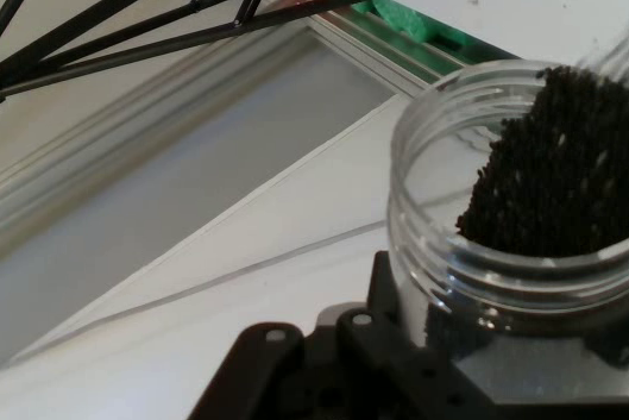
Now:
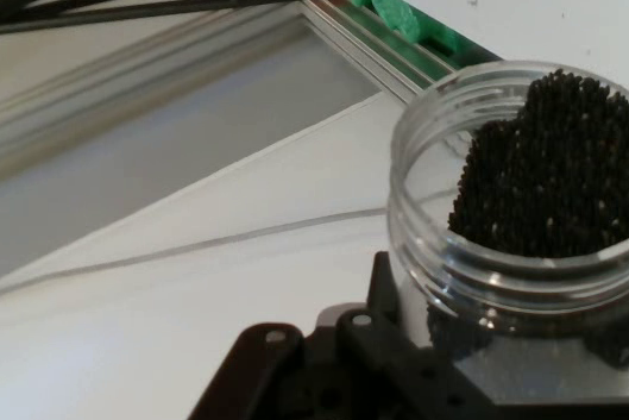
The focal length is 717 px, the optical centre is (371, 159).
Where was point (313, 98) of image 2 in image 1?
[330, 110]
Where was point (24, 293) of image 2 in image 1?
[76, 340]
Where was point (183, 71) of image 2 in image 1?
[201, 101]
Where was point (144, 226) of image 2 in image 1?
[182, 260]
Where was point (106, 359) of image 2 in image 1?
[162, 397]
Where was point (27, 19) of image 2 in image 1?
[43, 73]
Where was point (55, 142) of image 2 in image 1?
[86, 187]
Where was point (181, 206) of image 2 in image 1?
[215, 235]
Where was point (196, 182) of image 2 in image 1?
[227, 209]
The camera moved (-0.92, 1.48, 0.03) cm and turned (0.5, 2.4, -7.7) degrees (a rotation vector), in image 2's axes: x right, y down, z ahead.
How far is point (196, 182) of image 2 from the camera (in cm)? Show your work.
Same point in image 1: (227, 209)
Lens distortion: small
With the camera's turn undone = (227, 209) rotated by (-0.5, -2.4, 7.7) degrees = (190, 194)
Disparity in y = 194 - 182 = 12 px
Pixels from centre = 194 - 159 = 35 px
Depth = (focal length * move down - pixels from centre * move ahead) / disparity = (717 * 1.48 - 35 * 0.03) / 12 = (1061.16 - 1.05) / 12 = 1060.11 / 12 = 88.3 cm
